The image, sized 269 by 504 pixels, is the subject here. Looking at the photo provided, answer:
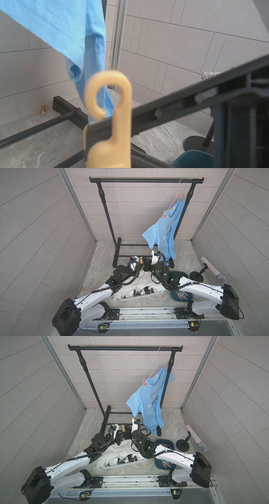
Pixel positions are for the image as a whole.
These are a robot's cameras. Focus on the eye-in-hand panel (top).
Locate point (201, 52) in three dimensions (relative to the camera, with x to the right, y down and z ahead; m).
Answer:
(0.228, -0.095, 0.686)

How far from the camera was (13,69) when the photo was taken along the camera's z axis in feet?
1.620

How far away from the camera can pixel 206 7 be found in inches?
25.84

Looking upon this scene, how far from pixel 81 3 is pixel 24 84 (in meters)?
0.475

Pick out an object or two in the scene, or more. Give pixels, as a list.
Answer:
- pale yellow clothespin [109, 165]

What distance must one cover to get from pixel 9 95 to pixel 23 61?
107mm

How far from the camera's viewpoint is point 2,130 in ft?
1.507

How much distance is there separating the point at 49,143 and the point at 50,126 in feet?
0.221

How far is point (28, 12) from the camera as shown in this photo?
15.4cm

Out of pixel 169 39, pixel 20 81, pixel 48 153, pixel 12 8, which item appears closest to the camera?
pixel 12 8

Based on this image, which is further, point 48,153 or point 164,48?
point 164,48

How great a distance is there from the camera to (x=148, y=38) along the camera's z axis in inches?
30.63

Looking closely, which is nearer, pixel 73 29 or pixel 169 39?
pixel 73 29

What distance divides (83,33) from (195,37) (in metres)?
0.587

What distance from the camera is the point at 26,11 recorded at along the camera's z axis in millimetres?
153

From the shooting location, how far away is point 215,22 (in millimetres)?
652

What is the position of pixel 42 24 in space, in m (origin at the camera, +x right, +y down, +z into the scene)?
(-0.081, -0.048, 0.155)

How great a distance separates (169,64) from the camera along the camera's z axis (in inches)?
29.67
